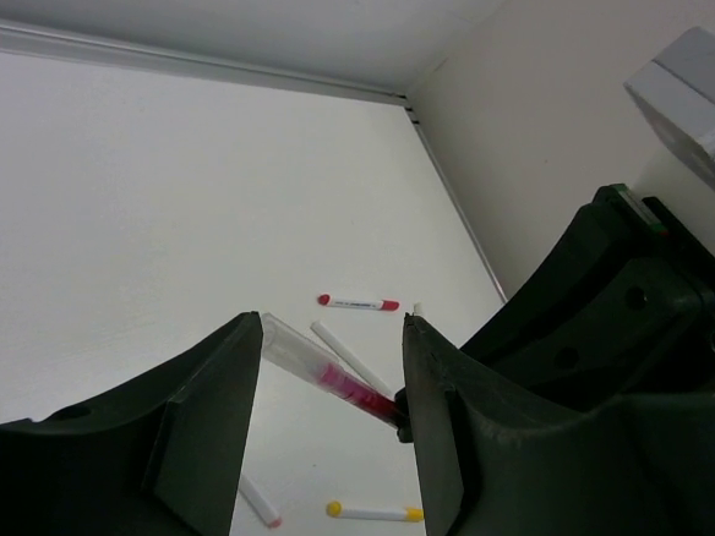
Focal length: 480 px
Q1. Plotting raw top-origin pixel (x, y) centers on a standard y-up chart, which point sits nearer the chart's bottom, the yellow-capped pen at 409,514 or the pink-tipped white pen at 329,301?
A1. The pink-tipped white pen.

Q2. Scanning the camera image from right to left, does the yellow-capped pen at 409,514 show up earlier than the gripper?
A2. Yes.

